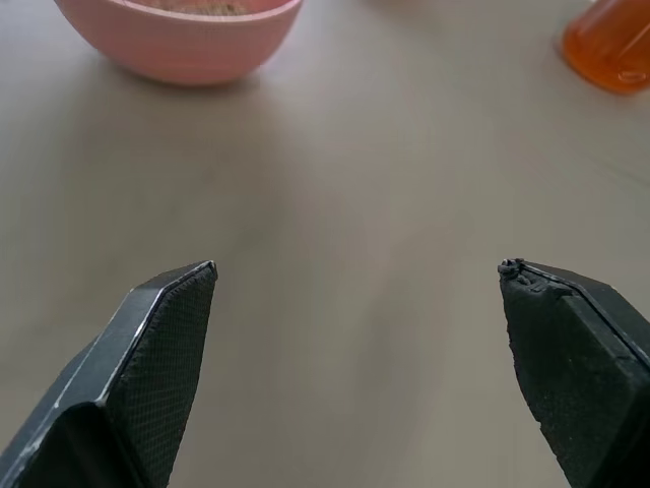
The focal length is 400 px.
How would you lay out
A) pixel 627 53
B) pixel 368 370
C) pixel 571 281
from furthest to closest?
pixel 627 53, pixel 368 370, pixel 571 281

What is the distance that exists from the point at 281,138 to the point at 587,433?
198mm

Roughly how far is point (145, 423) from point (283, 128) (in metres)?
0.195

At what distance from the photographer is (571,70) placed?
0.401m

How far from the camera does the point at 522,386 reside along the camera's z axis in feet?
0.291

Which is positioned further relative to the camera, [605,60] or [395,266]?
[605,60]

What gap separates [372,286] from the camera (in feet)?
0.605

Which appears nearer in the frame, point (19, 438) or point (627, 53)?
point (19, 438)

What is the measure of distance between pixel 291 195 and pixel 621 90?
1.230 ft

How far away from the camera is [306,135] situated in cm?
23.6

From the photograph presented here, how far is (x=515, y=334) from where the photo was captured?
92 millimetres

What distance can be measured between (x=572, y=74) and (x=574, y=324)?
430 mm

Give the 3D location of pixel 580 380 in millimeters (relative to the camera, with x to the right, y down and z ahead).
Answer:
(44, 22, 68)

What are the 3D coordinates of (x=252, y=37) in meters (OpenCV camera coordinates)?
(-0.033, -0.101, 0.191)

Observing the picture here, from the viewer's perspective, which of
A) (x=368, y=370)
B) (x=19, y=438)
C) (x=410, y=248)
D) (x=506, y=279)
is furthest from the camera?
(x=410, y=248)

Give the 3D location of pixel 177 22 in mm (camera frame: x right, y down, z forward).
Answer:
(-60, -94, 166)

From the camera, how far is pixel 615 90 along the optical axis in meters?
0.386

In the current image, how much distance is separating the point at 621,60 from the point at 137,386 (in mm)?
474

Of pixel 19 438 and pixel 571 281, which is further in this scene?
pixel 571 281

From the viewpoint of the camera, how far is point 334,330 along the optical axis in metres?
0.166

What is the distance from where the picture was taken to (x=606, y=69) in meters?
0.373

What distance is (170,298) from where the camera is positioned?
75 millimetres

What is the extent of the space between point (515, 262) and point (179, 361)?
7.7 cm
